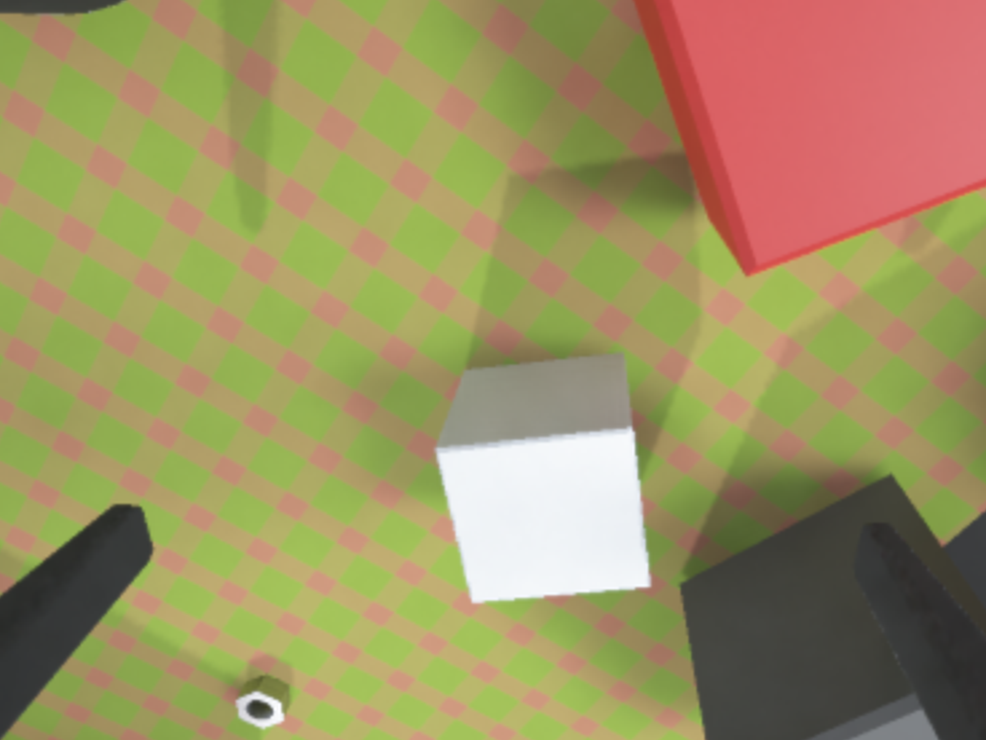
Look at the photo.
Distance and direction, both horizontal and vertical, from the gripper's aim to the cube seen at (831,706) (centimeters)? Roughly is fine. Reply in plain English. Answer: Just 5 centimetres to the right and 2 centimetres down.
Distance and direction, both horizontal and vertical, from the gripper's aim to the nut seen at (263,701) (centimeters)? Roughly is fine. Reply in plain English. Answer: Just 6 centimetres to the left and 7 centimetres down.
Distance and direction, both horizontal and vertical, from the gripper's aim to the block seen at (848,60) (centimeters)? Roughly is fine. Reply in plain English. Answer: Just 4 centimetres to the right and 6 centimetres up.
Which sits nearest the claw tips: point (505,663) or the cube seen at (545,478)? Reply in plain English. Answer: It would be the cube seen at (545,478).
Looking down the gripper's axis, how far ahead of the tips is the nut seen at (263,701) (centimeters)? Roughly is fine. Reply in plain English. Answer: 3 centimetres forward.
